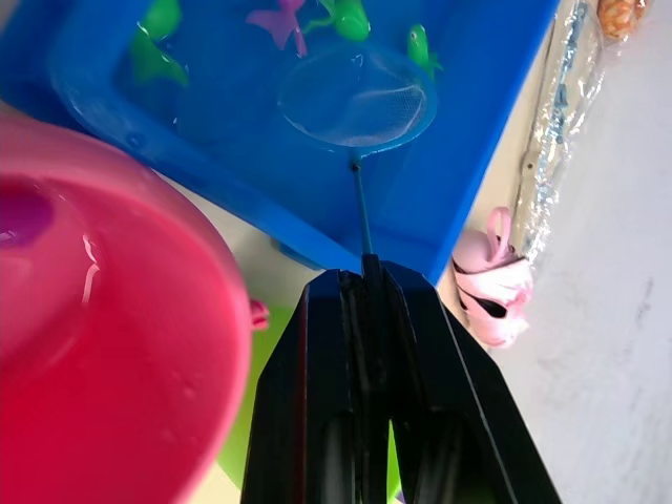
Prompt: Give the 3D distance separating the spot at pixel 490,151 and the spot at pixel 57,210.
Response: about 8.3 inches

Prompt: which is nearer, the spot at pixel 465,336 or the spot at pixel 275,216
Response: the spot at pixel 465,336

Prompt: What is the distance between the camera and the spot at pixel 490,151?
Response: about 9.2 inches

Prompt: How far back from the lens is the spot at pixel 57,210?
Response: about 5.3 inches

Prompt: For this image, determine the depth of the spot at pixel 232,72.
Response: about 6.8 inches

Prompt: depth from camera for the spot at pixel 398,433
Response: about 2.5 inches

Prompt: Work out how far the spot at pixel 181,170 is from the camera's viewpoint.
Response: about 4.5 inches

